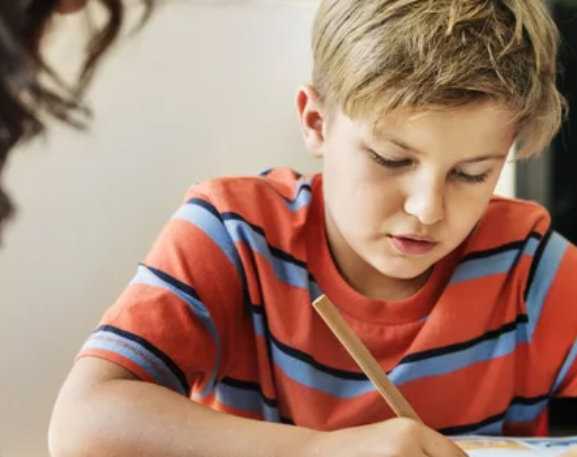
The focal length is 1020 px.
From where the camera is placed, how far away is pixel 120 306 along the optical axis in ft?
2.84

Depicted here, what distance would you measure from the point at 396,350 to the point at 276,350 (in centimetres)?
12

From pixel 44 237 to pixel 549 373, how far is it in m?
0.75

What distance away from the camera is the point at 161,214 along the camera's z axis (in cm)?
147

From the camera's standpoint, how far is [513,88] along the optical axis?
876mm

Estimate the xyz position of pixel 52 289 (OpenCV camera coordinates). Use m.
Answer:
(-0.33, 0.09, 1.44)

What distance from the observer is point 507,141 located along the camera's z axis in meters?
0.88

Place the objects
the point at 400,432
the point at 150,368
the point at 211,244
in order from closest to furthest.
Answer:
the point at 400,432 < the point at 150,368 < the point at 211,244

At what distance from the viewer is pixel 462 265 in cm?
101

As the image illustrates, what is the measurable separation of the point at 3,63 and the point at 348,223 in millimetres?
561

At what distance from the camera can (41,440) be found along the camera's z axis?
143 centimetres

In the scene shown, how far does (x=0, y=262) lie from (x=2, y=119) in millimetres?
1070

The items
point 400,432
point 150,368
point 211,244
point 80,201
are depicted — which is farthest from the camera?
point 80,201

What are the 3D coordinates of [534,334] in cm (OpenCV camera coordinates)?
(25, 11, 102)

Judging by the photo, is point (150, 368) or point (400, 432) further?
point (150, 368)

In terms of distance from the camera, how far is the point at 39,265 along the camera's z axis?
144 centimetres

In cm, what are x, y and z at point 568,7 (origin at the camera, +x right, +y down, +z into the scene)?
(74, -58, 270)

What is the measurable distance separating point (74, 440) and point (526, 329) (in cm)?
50

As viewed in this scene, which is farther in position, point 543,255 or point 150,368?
point 543,255

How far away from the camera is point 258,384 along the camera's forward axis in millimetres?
1004

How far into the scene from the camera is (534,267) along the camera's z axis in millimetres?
1031

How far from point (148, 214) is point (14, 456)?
392mm
